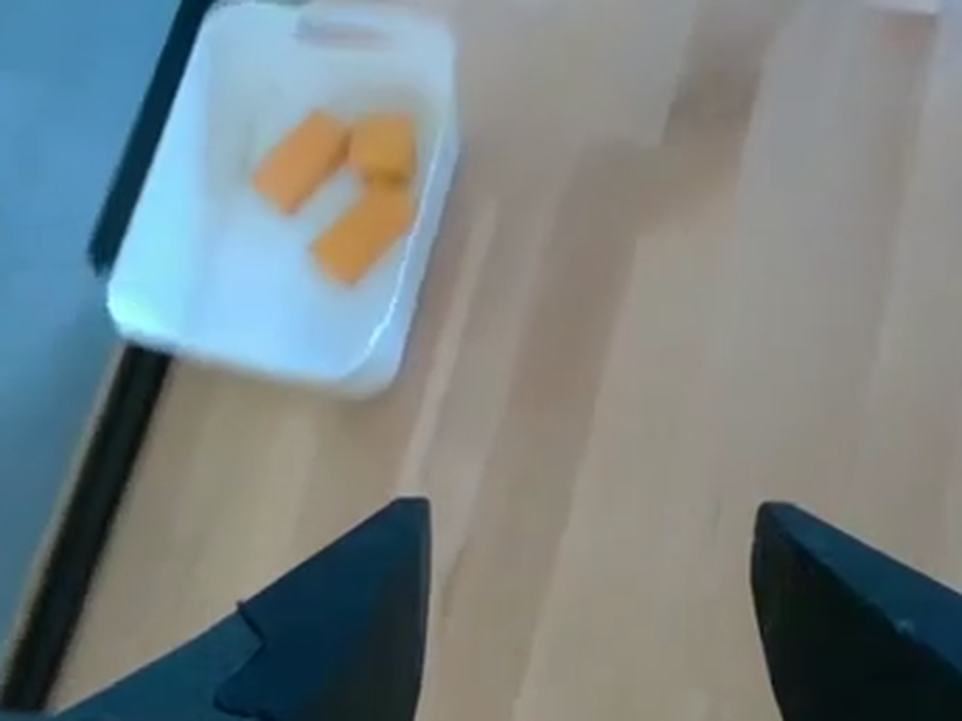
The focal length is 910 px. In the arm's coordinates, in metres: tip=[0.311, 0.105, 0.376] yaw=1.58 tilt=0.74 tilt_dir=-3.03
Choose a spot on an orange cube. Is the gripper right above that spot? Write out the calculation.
Orange cube: at (380, 158)
Going straight down, the gripper lands at: (606, 713)
Gap right in the image: about -0.115 m
Gap up in the image: about 0.299 m
Image right, in the arm's axes = (cos(yaw), sin(yaw)) = (cos(1.58), sin(1.58)) = (-0.009, 1.000)
Image up, in the arm's axes = (-sin(yaw), cos(yaw)) = (-1.000, -0.009)
Move = gap right * image right + gap up * image up = -0.115 * (-0.009, 1.000) + 0.299 * (-1.000, -0.009) = (-0.298, -0.118) m
Target = tip + move = (0.311, 0.105) + (-0.298, -0.118) = (0.013, -0.013) m
Distance to move = sqrt((-0.298)^2 + (-0.118)^2) = 0.321 m
Lined up (within 0.02 m)? 0.321 >= 0.02, so no
